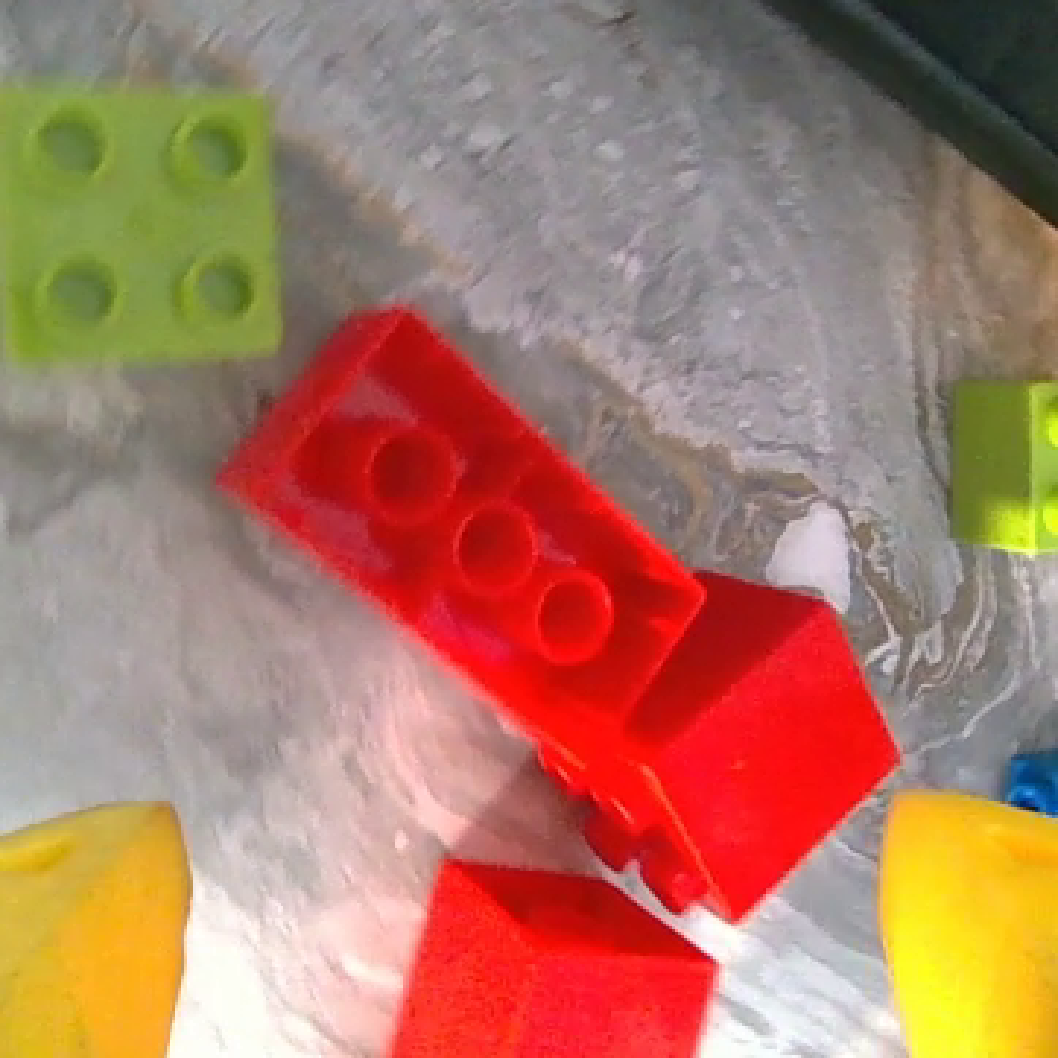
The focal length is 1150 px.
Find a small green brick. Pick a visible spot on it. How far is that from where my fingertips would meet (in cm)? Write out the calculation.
Where the fingertips would meet: at (527, 860), depth ≈ 9.3 cm
Small green brick: at (130, 194), depth ≈ 13.2 cm
Ahead = object depth − fingertip depth = 13.2 − 9.3 = 3.9 cm
Right of the fingertips ≈ -4.5 cm
Down from the fingertips ≈ -6.2 cm
Total distance = √(ahead² + right² + down²) = √(3.9² + (-4.5)² + (-6.2)²) = 8.6 cm
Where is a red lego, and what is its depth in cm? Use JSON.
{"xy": [550, 1012], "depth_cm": 15.1}
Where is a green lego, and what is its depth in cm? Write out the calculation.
Position in the image: (1044, 454)
Opposite edges: (1053, 384), (1053, 550)
Size in pixels = 550 − 384 = 166 px
Real size ≈ 3.1 cm
Depth = focal length × real size / size in pixels = 1150 × 3.1 / 166 = 21.5 cm
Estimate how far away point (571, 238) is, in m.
0.18
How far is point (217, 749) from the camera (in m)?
0.16
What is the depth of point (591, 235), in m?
0.18
